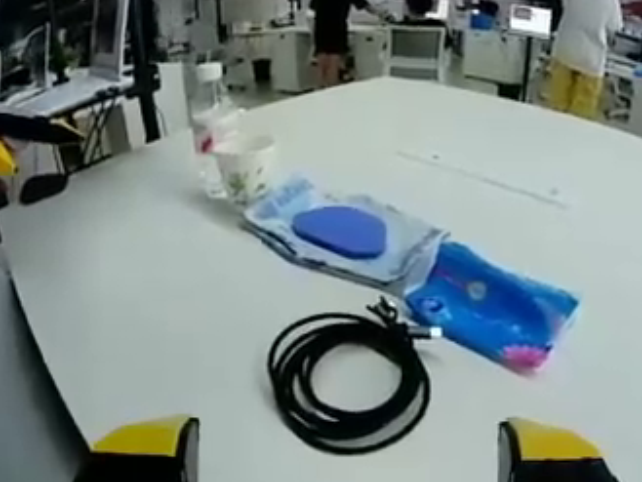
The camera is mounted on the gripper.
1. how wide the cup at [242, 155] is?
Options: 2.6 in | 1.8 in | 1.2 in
2.6 in
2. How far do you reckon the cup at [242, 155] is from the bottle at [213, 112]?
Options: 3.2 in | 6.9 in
3.2 in
